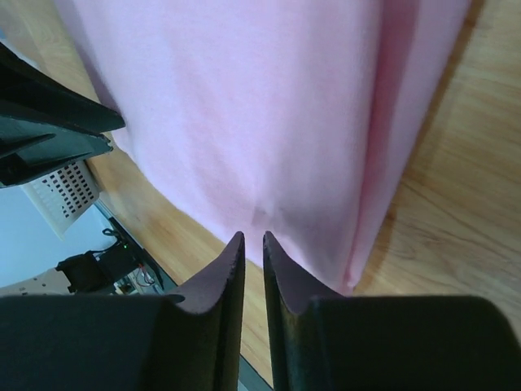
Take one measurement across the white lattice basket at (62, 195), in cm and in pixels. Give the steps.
Actual span: about 10.5 cm
Edges: (41, 212), (91, 174)
Apparent span = sqrt((91 - 41)^2 + (212 - 174)^2) = 63 px
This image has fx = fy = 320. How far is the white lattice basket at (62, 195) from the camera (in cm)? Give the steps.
Depth = focal length * actual span / apparent span = 320 * 10.5 / 63 = 53.3 cm
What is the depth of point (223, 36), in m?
0.119
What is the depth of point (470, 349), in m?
0.031
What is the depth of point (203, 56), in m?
0.135
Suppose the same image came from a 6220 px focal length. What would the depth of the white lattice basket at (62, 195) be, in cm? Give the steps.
Depth = focal length * actual span / apparent span = 6220 * 10.5 / 63 = 1036.7 cm
